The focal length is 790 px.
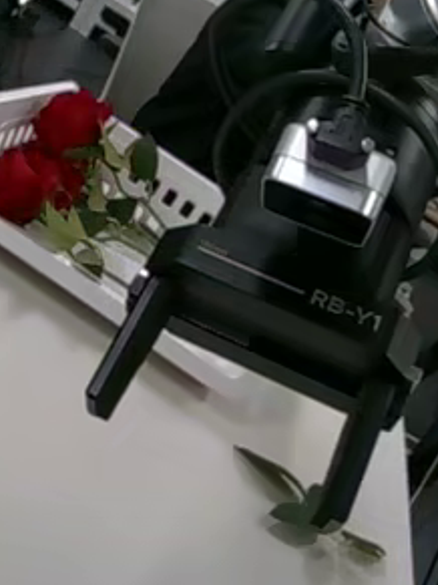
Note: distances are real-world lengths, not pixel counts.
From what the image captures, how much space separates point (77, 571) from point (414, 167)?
31.1 cm

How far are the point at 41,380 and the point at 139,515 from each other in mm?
135

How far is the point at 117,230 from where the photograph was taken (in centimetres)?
89.2

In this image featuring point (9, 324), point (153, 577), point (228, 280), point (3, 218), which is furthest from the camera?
point (3, 218)

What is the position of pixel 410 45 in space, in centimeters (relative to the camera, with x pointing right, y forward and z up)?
(9.3, 38.1, 12.1)

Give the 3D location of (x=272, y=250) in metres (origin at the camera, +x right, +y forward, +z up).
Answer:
(0.022, 0.333, 0.018)

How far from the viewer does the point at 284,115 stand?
382mm

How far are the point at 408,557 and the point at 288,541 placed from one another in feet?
0.487

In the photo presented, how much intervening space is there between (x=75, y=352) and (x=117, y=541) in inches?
7.89

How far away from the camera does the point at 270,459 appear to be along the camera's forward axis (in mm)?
730

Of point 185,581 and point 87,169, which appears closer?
point 185,581

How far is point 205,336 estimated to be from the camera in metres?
0.350

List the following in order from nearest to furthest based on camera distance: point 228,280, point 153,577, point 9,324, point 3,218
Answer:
point 228,280 < point 153,577 < point 9,324 < point 3,218

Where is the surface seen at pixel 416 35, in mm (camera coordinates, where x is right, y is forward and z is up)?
(98, 388, 128)

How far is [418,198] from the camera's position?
0.372m

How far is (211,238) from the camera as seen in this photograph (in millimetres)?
331

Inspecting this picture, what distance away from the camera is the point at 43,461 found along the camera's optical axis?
548 millimetres

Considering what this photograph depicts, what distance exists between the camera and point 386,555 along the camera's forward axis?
2.336 feet

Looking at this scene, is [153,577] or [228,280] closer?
[228,280]

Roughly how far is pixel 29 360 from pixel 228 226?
0.345 meters

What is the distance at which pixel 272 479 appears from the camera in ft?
2.306

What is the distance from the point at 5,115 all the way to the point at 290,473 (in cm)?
43.6
